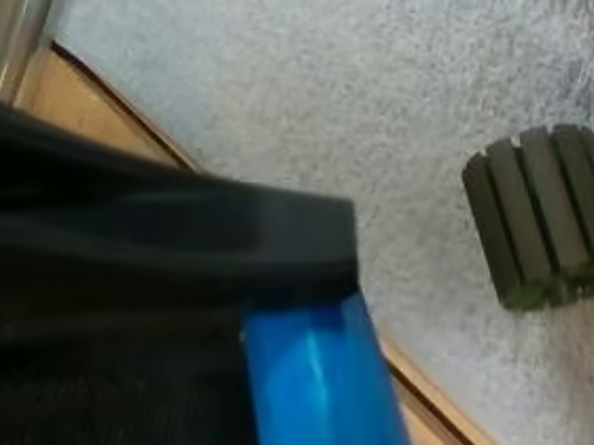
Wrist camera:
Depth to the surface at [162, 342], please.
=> 19.4 cm
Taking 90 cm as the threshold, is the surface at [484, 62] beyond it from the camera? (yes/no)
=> No
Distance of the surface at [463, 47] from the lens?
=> 41.7 cm
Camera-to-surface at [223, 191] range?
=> 19.0 cm
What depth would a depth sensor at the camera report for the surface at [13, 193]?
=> 19.0 cm
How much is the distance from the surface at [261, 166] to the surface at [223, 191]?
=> 30.7 cm
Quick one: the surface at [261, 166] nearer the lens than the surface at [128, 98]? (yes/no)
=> Yes
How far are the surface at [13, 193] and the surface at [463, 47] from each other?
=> 25.2 cm
